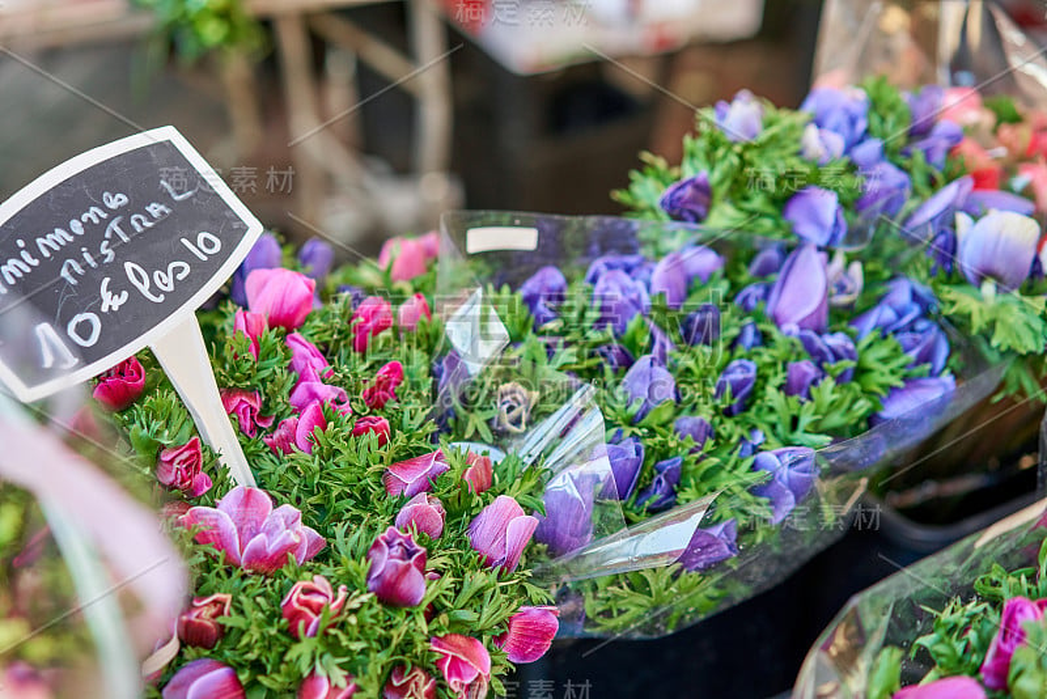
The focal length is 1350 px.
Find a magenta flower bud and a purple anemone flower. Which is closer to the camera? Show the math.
Magenta flower bud: at (254, 530), depth ≈ 55.3 cm
Purple anemone flower: at (801, 291), depth ≈ 69.3 cm
Compare the depths: 55.3 < 69.3
Closer to the camera: magenta flower bud
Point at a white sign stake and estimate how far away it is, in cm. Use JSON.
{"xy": [202, 393], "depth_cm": 57.0}
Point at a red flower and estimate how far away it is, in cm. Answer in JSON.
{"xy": [397, 570], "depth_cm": 53.2}
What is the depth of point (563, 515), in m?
0.581
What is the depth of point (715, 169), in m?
0.737
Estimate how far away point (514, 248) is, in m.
0.697
